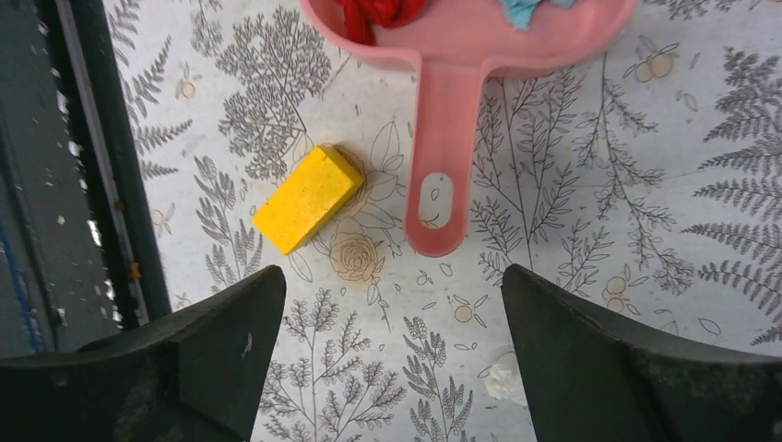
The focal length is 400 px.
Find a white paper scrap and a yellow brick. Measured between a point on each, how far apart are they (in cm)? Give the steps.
White paper scrap: at (503, 378), depth ~ 19.8 cm
Yellow brick: at (307, 198), depth ~ 18.5 cm
Difference in the image plane ~ 13.0 cm
Depth difference = 19.8 - 18.5 = 1.3 cm
Total distance = sqrt(difference in the image plane**2 + depth difference**2) = sqrt(13.0**2 + 1.3**2) = 13.1 cm
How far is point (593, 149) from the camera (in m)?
0.190
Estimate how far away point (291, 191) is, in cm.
18.6
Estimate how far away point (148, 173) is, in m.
0.221
